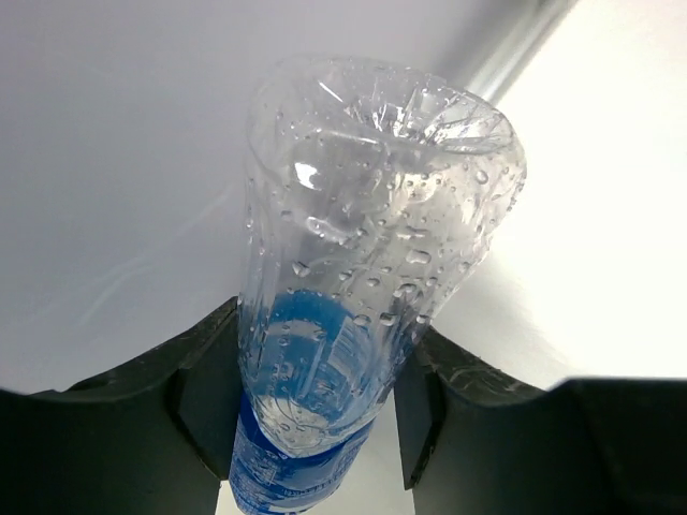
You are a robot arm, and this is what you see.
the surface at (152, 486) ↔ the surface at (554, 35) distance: 28.6cm.
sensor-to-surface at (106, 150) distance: 22.4cm.
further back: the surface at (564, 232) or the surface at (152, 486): The surface at (564, 232).
